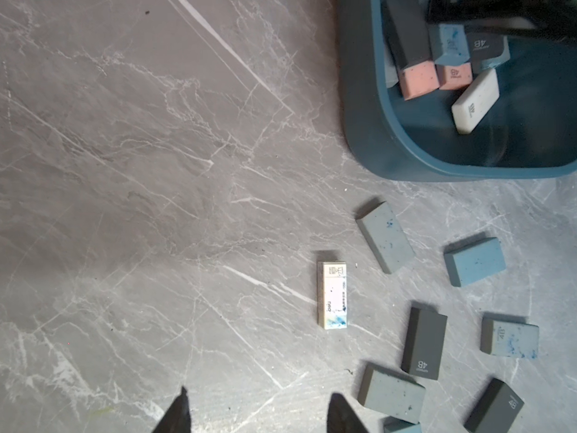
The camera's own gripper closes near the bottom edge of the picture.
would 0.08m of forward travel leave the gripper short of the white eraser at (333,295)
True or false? True.
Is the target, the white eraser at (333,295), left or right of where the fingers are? Right.
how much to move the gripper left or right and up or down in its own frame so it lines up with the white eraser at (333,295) Right 0.049m and down 0.043m.
